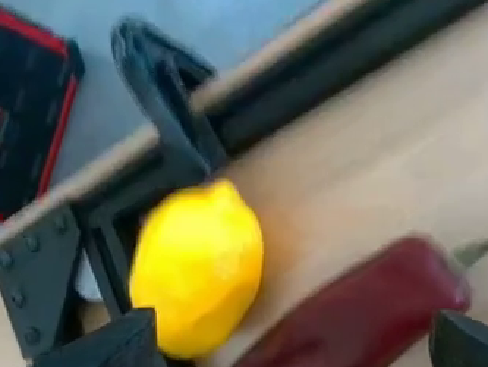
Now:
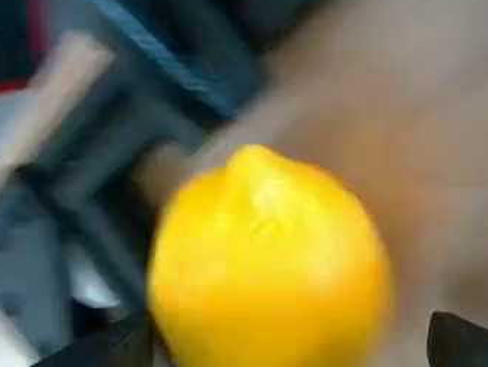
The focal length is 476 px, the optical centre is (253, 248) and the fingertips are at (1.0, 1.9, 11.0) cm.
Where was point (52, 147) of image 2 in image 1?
[99, 187]
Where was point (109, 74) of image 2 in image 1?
[154, 144]
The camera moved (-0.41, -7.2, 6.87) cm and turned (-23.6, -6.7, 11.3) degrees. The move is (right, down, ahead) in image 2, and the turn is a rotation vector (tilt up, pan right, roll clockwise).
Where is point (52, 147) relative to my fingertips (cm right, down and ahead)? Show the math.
Match in image 1: (99, 187)
Lens distortion: small
Without the rotation = (99, 187) rotated by (23.6, 6.7, -11.3) degrees = (112, 2)
Disparity in y = 2 - 147 = -145 px
Pixels from centre = 2 - 248 = -246 px
Depth = (focal length * move down - pixels from centre * move ahead) / disparity = (476 * (-7.2) - (-246) * 6.87) / (-145) = (-3427.2 - (-1690.02)) / (-145) = -1737.18 / (-145) = 12.0 cm
Right of the camera = (x - centre x) * depth / focal length = (52 - 253) * 12.0 / 476 = -5.1 cm
Down from the camera = (y - centre y) * depth / focal length = (147 - 248) * 12.0 / 476 = -2.5 cm
From the fingertips = (right, down, depth) - fingertips = (-5.1, -2.5, 12.0) - (1.0, 1.9, 11.0) = (-6.1, -4.4, 1.0) cm
Between the fingers? no
